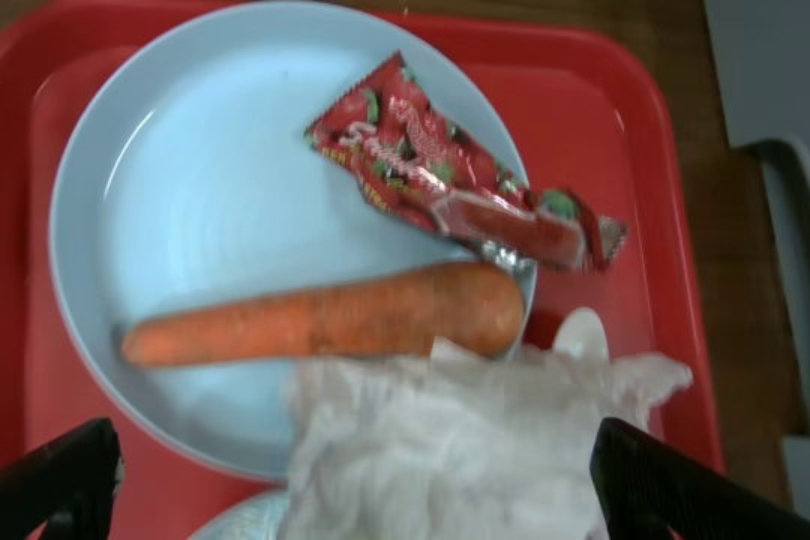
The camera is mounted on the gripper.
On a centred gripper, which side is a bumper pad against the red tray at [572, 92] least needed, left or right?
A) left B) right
A)
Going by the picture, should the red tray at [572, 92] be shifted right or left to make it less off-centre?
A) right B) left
B)
